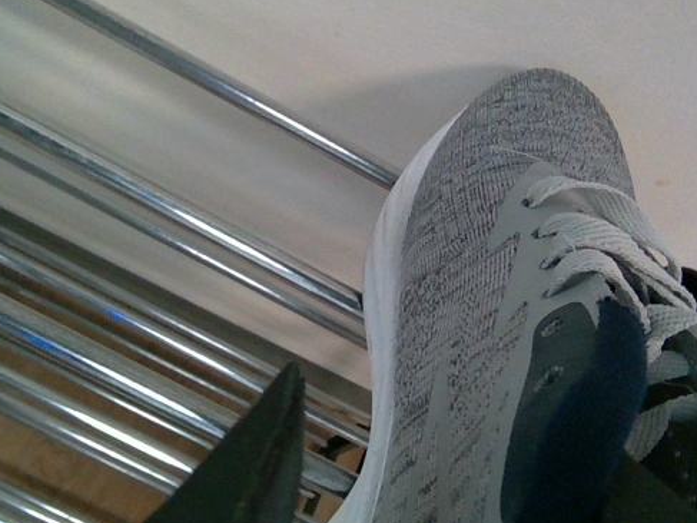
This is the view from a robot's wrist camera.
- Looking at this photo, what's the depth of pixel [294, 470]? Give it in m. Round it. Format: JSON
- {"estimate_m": 0.09}
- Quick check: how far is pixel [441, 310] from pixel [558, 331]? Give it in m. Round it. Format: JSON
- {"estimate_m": 0.05}
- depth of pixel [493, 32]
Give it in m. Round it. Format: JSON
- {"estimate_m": 0.23}
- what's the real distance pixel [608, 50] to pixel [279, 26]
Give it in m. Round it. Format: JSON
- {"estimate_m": 0.15}
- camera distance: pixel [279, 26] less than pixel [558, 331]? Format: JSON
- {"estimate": false}
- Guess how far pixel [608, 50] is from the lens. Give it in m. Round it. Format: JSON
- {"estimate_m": 0.22}
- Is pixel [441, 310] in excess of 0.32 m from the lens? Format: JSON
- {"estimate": false}
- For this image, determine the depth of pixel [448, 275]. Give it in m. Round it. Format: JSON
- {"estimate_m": 0.16}
